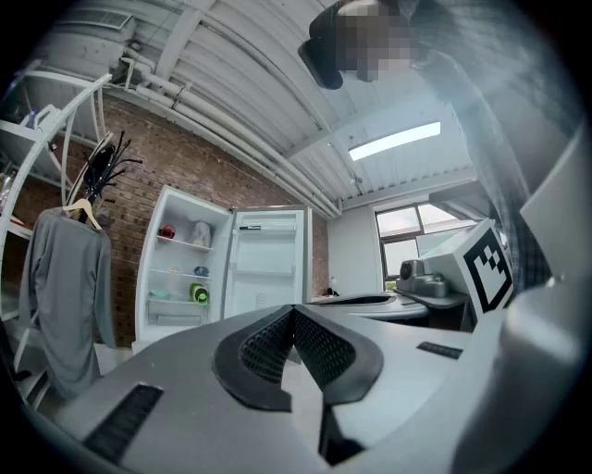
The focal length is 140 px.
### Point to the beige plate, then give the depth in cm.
I can't spot any beige plate.

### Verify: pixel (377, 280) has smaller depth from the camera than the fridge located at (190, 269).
No

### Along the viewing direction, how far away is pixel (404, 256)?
Approximately 262 centimetres

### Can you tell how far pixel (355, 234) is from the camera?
Approximately 307 centimetres

